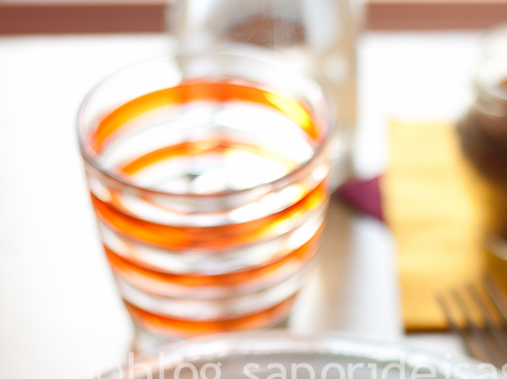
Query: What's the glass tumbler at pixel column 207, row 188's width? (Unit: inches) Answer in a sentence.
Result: To fit around the glass tumbler at pixel column 207, row 188, the fingers should spread 3.6in.
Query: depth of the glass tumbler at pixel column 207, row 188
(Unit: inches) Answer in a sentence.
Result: The glass tumbler at pixel column 207, row 188 lies at roughly 24.5in from the camera.
